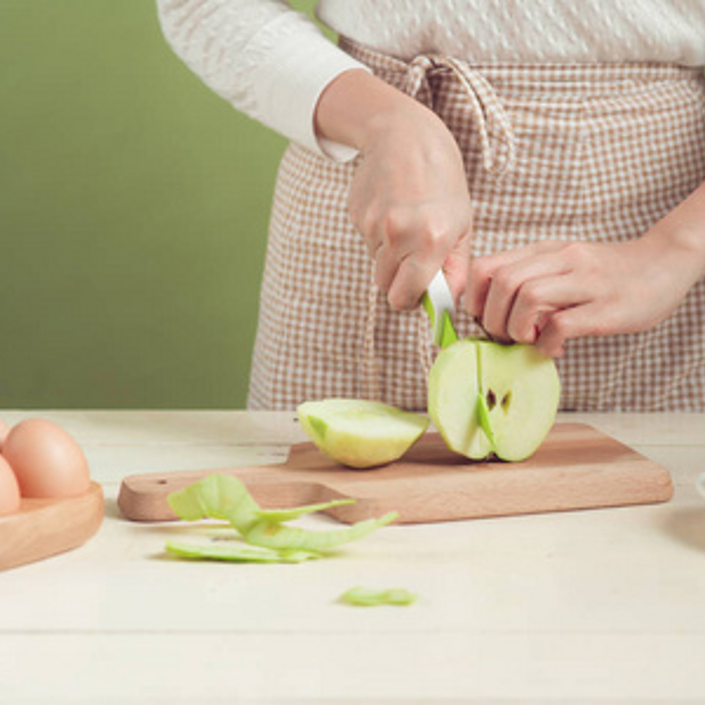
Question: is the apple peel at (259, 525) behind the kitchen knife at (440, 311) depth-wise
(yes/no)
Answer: no

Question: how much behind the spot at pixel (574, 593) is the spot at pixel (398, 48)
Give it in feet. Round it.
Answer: 2

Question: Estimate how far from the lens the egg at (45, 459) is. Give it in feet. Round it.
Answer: 4

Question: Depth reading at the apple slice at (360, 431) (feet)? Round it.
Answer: 5

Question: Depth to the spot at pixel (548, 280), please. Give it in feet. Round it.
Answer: 5

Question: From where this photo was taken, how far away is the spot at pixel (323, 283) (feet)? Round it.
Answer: 6

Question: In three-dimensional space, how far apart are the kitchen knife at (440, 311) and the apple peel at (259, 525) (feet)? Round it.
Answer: 1

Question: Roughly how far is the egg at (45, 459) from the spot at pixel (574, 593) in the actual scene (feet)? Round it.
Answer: 1

